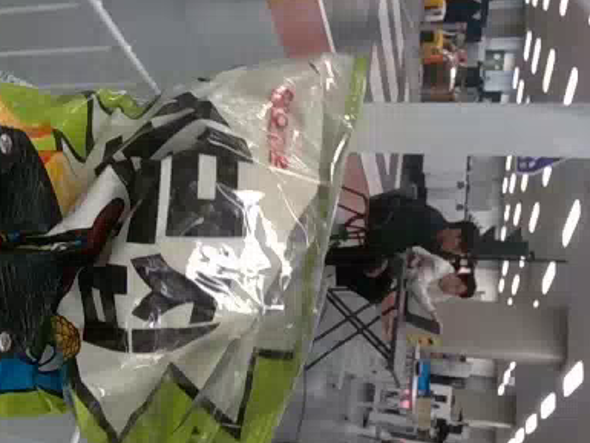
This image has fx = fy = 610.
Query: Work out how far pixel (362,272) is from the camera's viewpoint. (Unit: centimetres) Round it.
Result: ~435 centimetres
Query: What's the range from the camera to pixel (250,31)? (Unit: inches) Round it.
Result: ~127 inches
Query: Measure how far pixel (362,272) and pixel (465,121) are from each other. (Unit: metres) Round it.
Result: ~4.16 metres
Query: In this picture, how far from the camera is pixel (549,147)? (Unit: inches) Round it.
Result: ~9 inches
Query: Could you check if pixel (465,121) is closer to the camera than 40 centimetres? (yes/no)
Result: yes
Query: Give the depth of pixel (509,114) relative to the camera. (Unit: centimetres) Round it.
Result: ~23 centimetres
